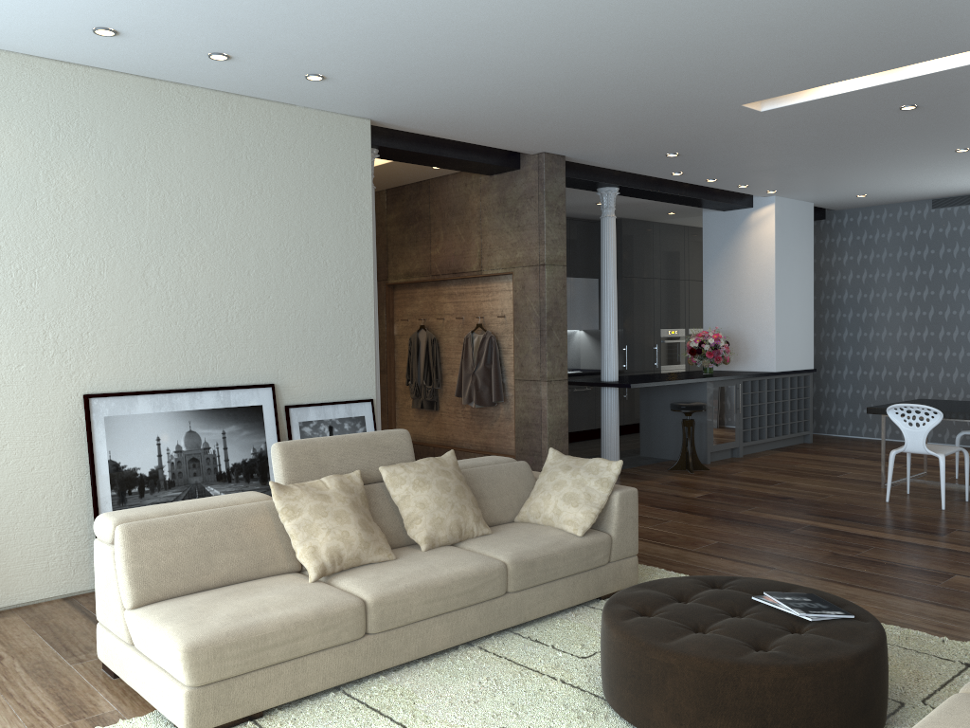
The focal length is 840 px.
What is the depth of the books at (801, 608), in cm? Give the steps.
Endpoints: (752, 598), (852, 618)
Real size ≈ 39.6 cm
Apparent size = √((852 − 752)² + (618 − 598)²) = 102 px
Distance from the camera = focal length × real size ÷ apparent size = 840 × 39.6 ÷ 102 = 326.1 cm
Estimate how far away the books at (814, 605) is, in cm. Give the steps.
Endpoints: (763, 595), (854, 615)
Real size ≈ 36.1 cm
Apparent size = √((854 − 763)² + (615 − 595)²) = 93 px
Distance from the camera = focal length × real size ÷ apparent size = 840 × 36.1 ÷ 93 = 326.1 cm
